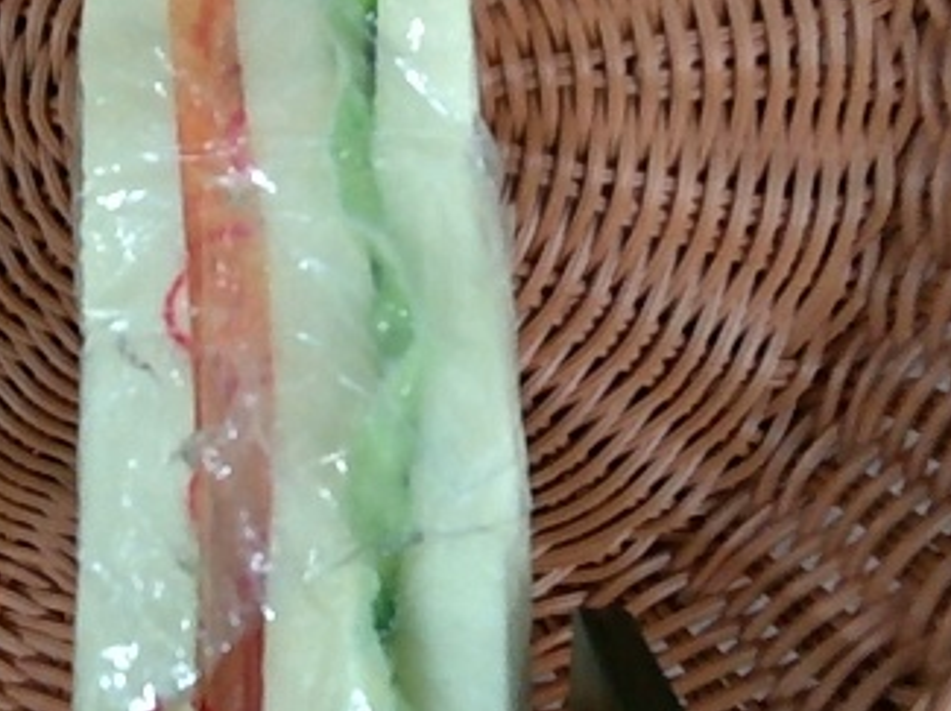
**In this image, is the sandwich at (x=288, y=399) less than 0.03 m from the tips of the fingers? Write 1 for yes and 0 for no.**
0

